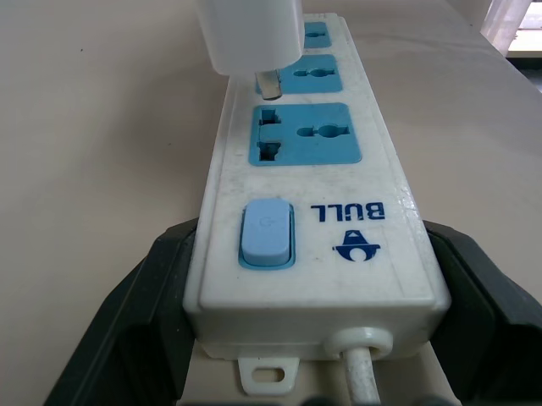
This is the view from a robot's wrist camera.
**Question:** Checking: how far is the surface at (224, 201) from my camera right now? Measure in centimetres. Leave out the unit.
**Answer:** 8.7

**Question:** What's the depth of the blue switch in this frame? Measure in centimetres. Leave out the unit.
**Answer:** 7.6

